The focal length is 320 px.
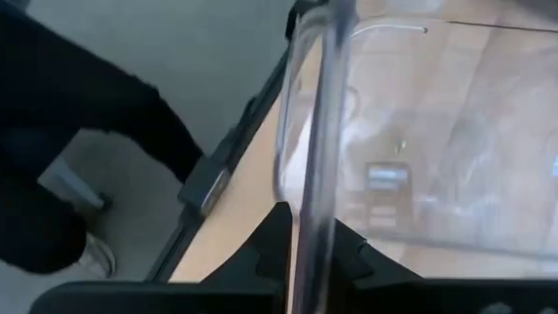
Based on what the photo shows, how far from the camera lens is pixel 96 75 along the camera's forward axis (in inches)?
22.95

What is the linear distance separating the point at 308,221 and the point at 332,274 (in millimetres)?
21

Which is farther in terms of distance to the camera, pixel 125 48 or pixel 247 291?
pixel 125 48

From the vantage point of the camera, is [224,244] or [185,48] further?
[185,48]

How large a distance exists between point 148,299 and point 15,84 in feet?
2.176

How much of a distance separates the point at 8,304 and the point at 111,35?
0.972 metres

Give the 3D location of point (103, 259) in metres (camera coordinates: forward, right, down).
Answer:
(0.988, -0.565, 0.331)

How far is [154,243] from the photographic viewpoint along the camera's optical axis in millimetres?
1037

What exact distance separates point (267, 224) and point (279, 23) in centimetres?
128.2

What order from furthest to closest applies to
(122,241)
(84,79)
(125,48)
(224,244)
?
(125,48), (122,241), (84,79), (224,244)

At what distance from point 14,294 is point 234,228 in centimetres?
107.2

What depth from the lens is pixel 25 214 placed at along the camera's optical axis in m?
0.548

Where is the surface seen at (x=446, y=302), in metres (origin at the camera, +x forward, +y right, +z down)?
(0.037, 0.019, 0.017)

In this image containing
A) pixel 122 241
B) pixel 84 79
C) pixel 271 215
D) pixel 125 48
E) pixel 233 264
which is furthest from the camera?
pixel 125 48

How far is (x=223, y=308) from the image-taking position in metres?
0.035

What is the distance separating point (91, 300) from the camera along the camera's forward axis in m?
0.033

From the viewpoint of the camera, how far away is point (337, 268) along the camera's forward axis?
7.0cm

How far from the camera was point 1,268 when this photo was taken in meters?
0.970

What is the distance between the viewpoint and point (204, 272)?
30.2cm

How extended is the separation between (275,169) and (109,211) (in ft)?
3.088

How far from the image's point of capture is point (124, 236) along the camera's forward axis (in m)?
1.034

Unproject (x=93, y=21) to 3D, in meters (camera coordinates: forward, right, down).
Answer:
(1.185, -0.712, -0.519)

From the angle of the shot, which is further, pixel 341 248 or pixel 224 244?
pixel 224 244
